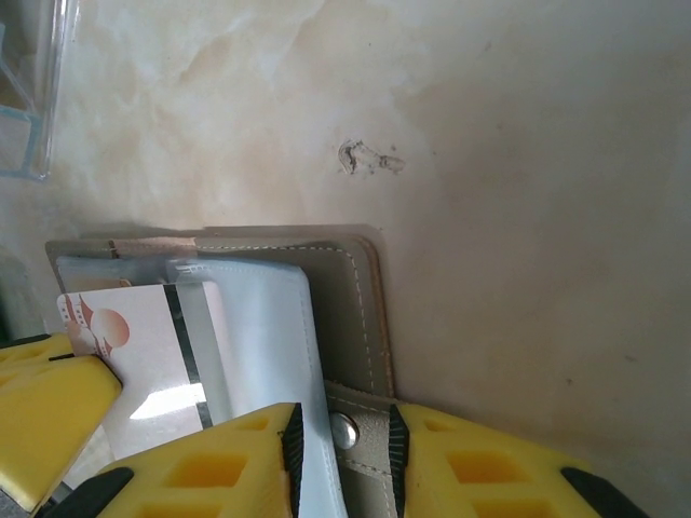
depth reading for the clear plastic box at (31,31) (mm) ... 143
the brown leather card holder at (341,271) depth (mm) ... 92
